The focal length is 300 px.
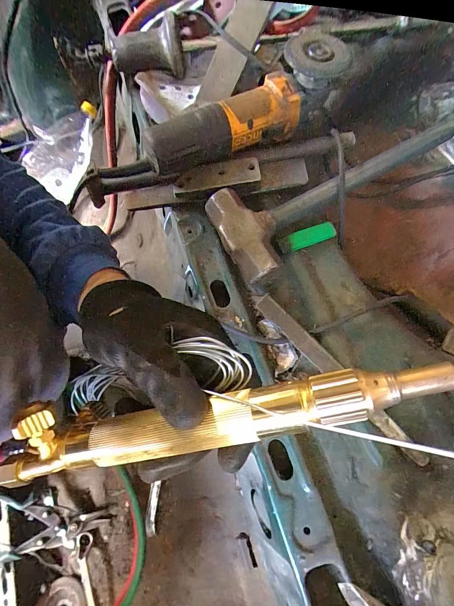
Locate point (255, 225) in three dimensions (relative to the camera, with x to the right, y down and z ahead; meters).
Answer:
(0.034, -0.092, 0.361)

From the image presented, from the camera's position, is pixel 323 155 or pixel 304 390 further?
pixel 323 155

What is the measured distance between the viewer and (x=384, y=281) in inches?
20.82

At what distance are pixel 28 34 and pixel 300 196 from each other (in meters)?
0.725

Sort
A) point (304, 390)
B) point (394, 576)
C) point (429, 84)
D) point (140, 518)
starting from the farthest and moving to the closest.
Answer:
point (429, 84)
point (140, 518)
point (394, 576)
point (304, 390)

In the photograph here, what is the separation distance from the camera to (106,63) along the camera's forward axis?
0.532 m

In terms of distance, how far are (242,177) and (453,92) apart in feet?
1.802

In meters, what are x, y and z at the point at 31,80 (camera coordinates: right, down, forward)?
(-0.466, -0.531, 0.727)

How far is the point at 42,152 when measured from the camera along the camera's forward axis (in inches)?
31.75

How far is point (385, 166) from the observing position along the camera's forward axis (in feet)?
1.301

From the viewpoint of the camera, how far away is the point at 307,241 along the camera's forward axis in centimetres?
39.3

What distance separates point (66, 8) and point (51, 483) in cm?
87.1

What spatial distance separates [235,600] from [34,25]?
1082 mm

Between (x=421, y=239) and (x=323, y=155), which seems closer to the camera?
(x=323, y=155)

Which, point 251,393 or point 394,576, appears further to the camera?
point 394,576

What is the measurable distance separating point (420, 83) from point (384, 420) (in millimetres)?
655

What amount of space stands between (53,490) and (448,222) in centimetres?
86.9

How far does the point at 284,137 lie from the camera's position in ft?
1.397

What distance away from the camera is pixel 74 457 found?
0.614 ft

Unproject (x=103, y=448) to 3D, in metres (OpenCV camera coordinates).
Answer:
(-0.075, 0.089, 0.185)

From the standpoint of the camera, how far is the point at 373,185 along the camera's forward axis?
518 millimetres

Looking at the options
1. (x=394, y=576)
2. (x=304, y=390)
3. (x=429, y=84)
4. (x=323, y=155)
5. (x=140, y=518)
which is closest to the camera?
(x=304, y=390)

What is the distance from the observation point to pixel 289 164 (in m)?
0.419
